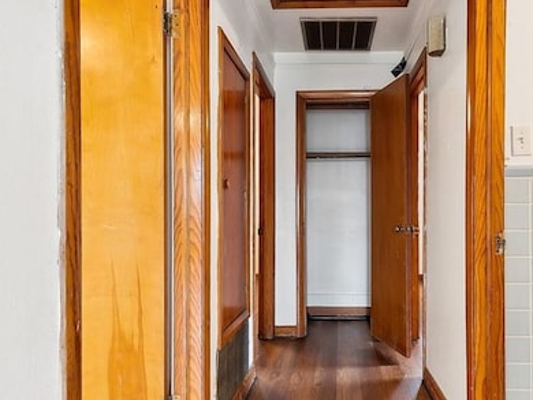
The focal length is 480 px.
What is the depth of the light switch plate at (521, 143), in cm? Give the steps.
Edge pixels: (519, 125), (521, 156)
Real size ≈ 12.2 cm
Size in pixels = √((521 - 519)² + (156 - 125)²) = 31 px
Distance from the camera = focal length · real size / size in pixels = 480 · 12.2 / 31 = 188.9 cm
